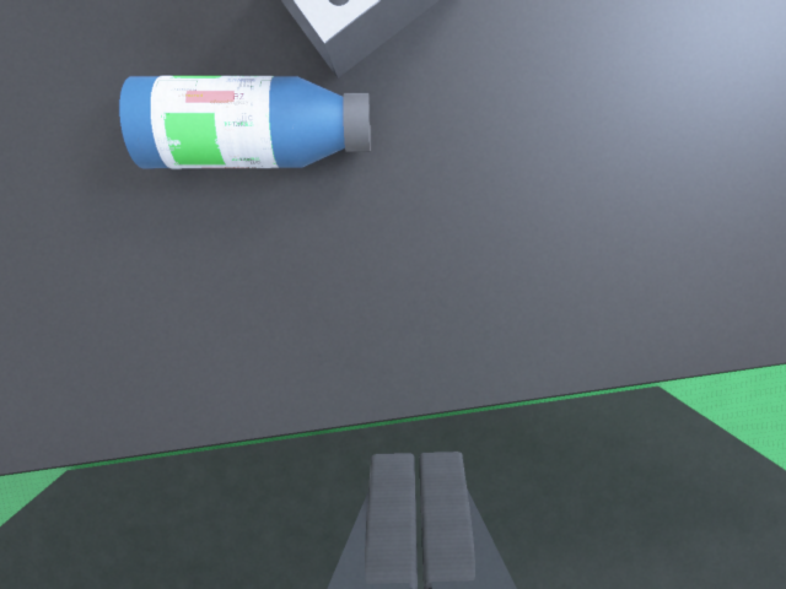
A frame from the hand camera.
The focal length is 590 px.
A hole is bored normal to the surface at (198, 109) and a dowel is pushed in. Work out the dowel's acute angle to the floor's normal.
9°
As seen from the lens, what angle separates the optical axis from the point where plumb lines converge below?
9°
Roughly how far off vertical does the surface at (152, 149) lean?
50°
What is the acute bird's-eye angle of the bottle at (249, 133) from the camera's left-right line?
1°
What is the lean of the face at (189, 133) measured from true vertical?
71°
